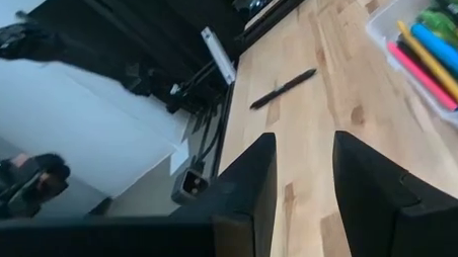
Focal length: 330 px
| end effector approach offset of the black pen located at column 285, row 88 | 16in |
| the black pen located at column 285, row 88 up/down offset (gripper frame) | 5in down |
